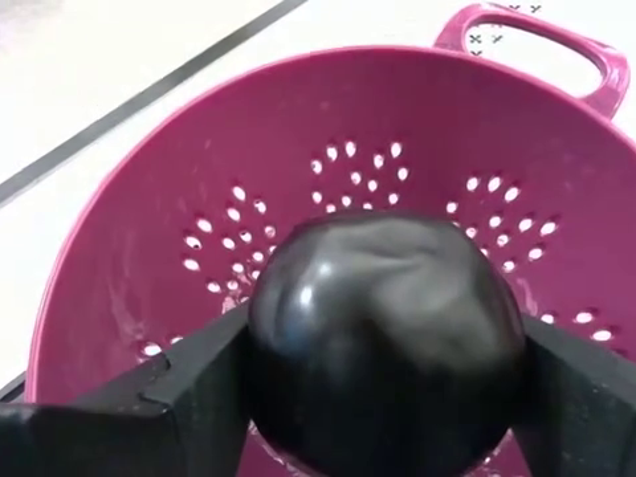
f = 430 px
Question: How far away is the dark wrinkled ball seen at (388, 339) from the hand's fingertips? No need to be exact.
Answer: about 4 centimetres

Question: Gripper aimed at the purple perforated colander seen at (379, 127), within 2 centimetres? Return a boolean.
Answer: false

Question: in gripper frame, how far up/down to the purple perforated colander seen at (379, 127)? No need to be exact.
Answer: 4 centimetres up

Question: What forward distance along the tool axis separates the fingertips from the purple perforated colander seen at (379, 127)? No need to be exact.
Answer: about 5 centimetres

